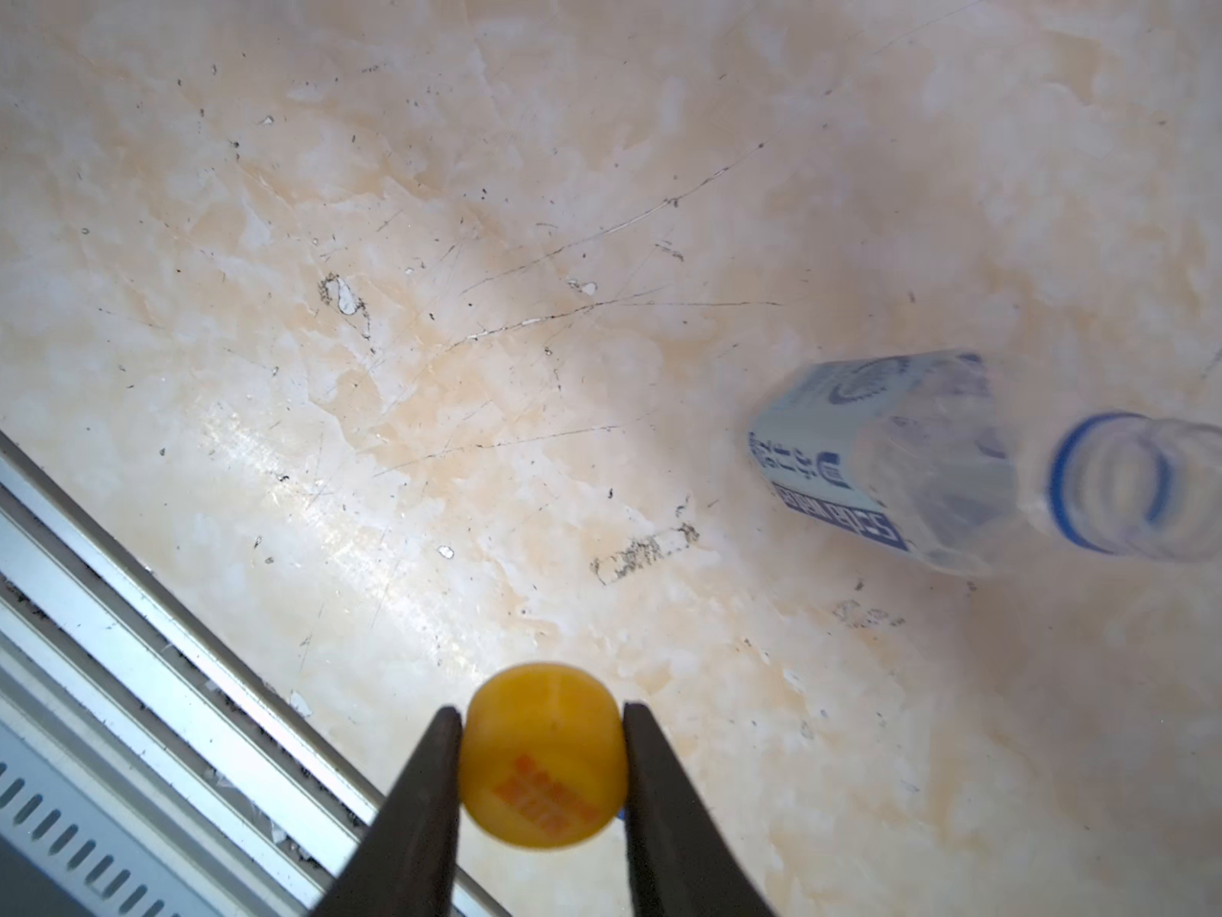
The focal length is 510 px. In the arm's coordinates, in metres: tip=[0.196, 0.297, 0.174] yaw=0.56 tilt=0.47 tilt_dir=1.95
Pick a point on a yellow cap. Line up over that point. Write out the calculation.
Yellow cap: pixel (544, 775)
Where the gripper would land: (547, 744)
Gap right in the image: about -0.001 m
Gap up in the image: about 0.003 m
Image right, in the arm's axes = (cos(yaw), sin(yaw)) = (cos(0.56), sin(0.56)) = (0.847, 0.531)
Image up, in the arm's axes = (-sin(yaw), cos(yaw)) = (-0.531, 0.847)
Move = gap right * image right + gap up * image up = -0.001 * (0.847, 0.531) + 0.003 * (-0.531, 0.847) = (-0.002, 0.002) m
New position = tip + move = (0.196, 0.297) + (-0.002, 0.002) = (0.194, 0.299) m
Distance to move = sqrt((-0.002)^2 + 0.002^2) = 0.003 m
Lined up to begin with (within 0.02 m)? 0.003 < 0.02, so yes
